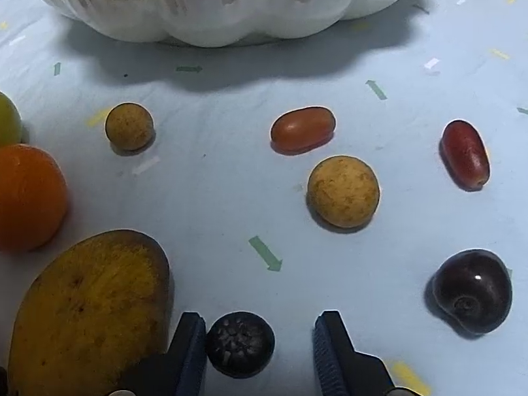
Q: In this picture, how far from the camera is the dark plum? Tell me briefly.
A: The depth of the dark plum is 11.6 cm.
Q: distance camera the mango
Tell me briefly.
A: Looking through the camera, the mango is about 10.1 cm away.
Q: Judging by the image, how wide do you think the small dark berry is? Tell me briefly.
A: Edge to edge, the small dark berry spans 2.1 cm.
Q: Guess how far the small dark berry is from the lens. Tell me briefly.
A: The small dark berry has a depth from the camera of 11.9 cm.
